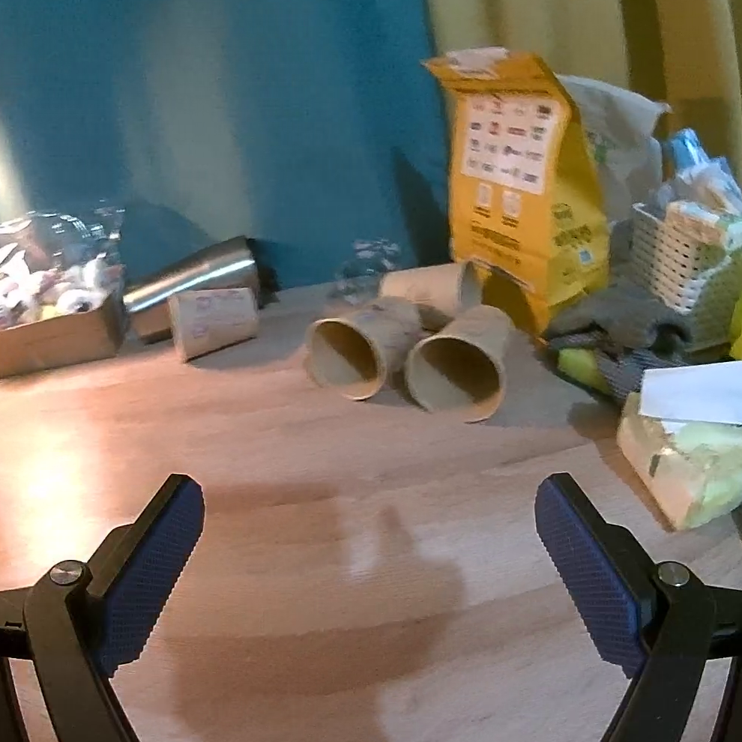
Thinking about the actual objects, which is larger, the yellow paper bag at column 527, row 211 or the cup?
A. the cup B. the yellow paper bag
B. the yellow paper bag

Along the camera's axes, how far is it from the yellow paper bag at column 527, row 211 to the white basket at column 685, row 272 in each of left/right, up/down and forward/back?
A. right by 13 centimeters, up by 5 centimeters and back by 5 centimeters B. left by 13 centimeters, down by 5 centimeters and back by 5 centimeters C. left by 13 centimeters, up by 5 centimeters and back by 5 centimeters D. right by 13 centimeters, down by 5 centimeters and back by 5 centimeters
D. right by 13 centimeters, down by 5 centimeters and back by 5 centimeters

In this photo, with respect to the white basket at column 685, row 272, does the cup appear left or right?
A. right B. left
B. left

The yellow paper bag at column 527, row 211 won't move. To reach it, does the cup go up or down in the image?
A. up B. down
A. up

